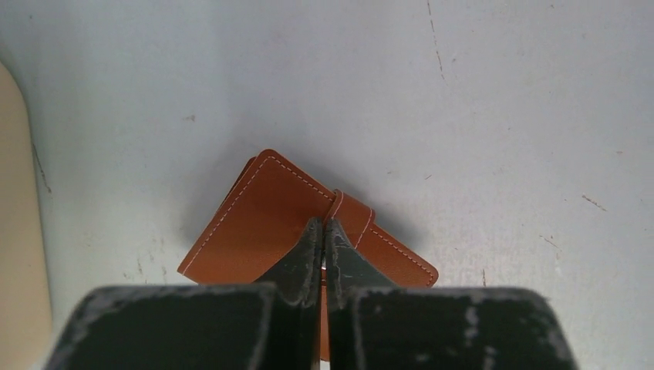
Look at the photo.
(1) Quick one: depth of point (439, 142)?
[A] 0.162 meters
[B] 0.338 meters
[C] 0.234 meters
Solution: [A] 0.162 meters
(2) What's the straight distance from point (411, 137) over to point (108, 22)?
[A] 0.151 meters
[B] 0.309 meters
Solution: [A] 0.151 meters
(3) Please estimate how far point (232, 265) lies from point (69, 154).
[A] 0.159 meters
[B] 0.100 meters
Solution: [B] 0.100 meters
